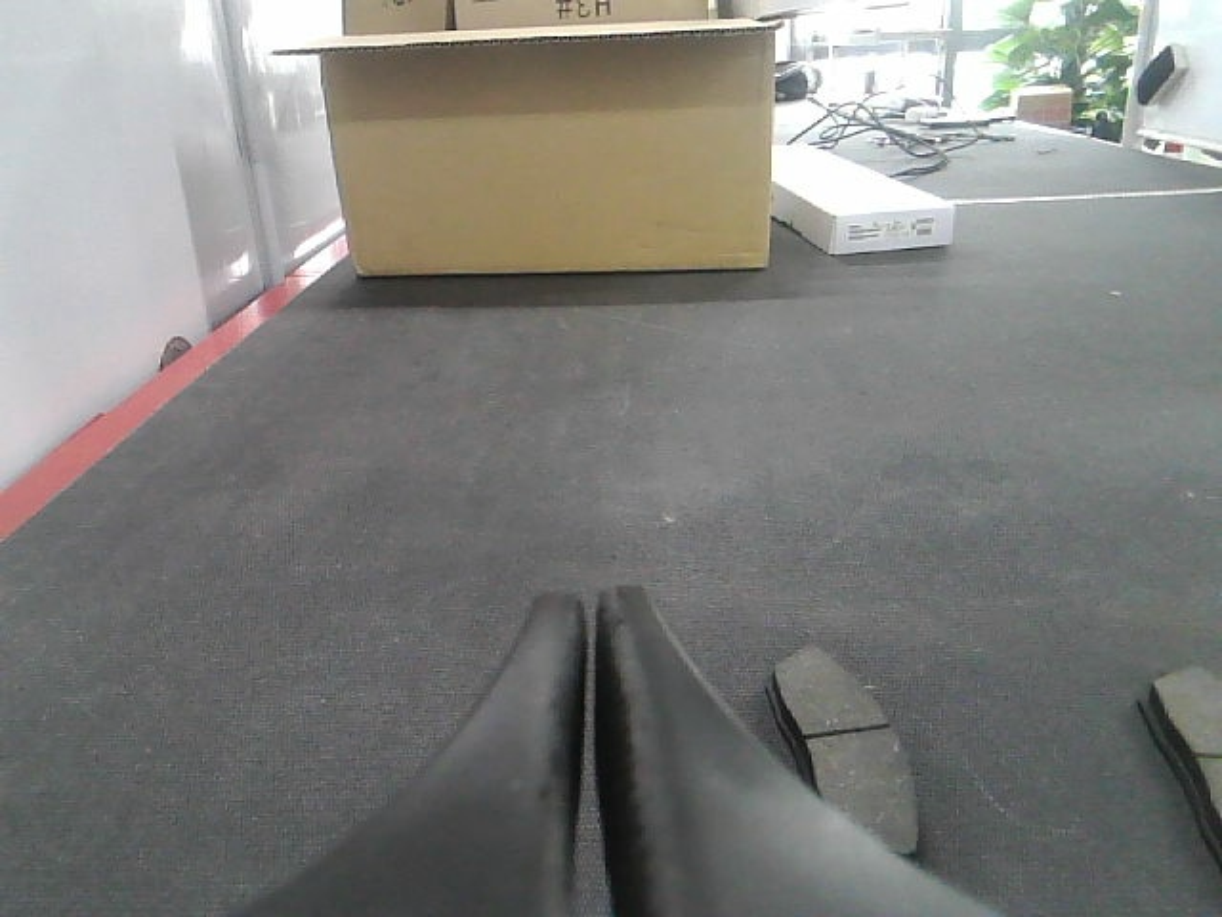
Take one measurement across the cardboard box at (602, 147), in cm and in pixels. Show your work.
Physical size ≈ 45.5 cm
Opposite edges: (335, 154), (770, 143)
Size in the image = √((770 - 335)² + (154 - 143)²) = 435 px
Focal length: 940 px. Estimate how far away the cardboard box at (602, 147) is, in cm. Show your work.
Depth = focal length × physical size / size in the image = 940 × 45.5 / 435 = 98.3 cm
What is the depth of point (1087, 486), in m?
0.529
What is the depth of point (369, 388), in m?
0.732
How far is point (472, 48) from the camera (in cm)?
95.4
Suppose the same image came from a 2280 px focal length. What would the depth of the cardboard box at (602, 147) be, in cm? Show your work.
Depth = focal length × physical size / size in the image = 2280 × 45.5 / 435 = 238.5 cm
